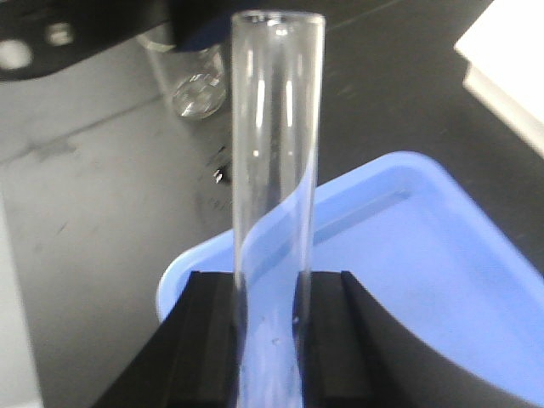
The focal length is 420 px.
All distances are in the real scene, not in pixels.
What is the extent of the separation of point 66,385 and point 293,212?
12.14 inches

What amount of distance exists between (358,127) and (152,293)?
263 millimetres

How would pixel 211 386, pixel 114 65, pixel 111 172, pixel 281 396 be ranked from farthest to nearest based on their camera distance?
pixel 114 65, pixel 111 172, pixel 281 396, pixel 211 386

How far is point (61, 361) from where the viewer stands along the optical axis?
33.3 cm

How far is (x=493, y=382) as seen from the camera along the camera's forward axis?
304 mm

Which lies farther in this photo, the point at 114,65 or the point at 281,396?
the point at 114,65

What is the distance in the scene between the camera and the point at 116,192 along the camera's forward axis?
1.359 ft

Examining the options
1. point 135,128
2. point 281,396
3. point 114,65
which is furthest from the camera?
point 114,65

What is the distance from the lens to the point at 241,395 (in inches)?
4.33

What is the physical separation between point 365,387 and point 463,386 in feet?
0.054

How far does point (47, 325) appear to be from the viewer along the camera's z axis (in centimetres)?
34.9

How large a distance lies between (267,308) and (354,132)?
36.1cm

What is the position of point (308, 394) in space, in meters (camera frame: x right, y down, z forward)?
(0.007, 0.040, 0.084)

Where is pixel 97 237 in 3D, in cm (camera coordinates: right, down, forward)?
(-16.0, 4.2, 38.9)

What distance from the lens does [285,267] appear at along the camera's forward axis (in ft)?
0.347

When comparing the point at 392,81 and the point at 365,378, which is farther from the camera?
the point at 392,81

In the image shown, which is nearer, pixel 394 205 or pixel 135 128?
pixel 394 205

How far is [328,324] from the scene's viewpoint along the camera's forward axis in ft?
0.295

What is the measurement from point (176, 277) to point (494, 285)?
247mm

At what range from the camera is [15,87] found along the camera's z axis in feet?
1.628

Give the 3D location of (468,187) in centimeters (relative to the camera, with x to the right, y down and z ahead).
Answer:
(18.7, -0.5, 40.2)

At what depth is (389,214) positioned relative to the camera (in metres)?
0.384
